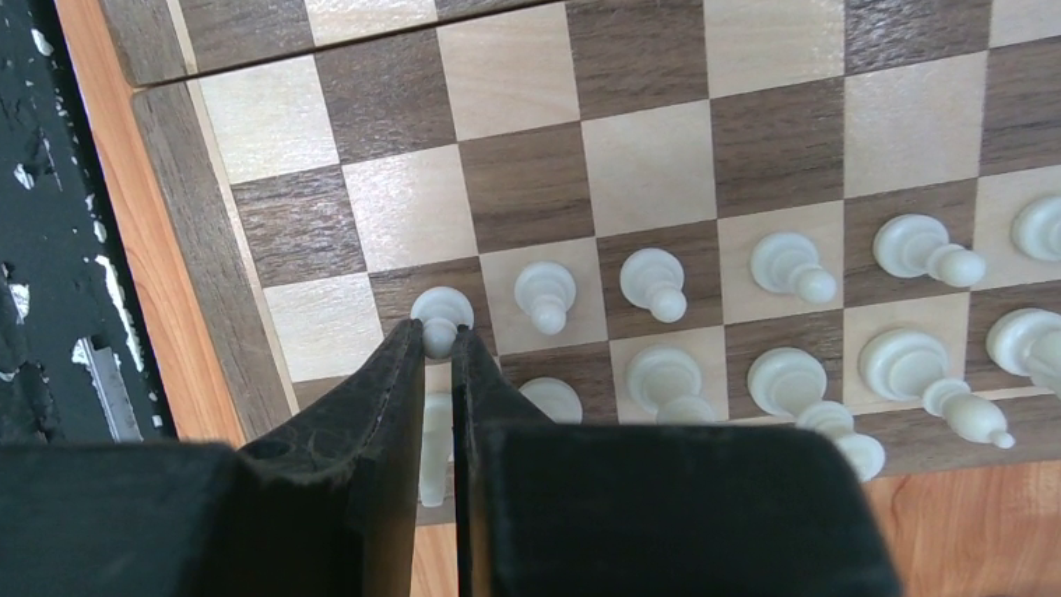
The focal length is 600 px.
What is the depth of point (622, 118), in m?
0.145
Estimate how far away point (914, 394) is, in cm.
15.3
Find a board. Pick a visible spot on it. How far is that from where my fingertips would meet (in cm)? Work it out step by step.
Where the fingertips would meet: pixel (438, 337), depth ≈ 14.9 cm
Board: pixel (811, 92), depth ≈ 14.0 cm
Ahead = object depth - fingertip depth = 14.0 - 14.9 = -0.9 cm
Right of the fingertips ≈ 8.8 cm
Down from the fingertips ≈ -5.9 cm
Distance = √(ahead² + right² + down²) = √((-0.9)² + 8.8² + (-5.9)²) = 10.6 cm
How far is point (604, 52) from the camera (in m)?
0.141
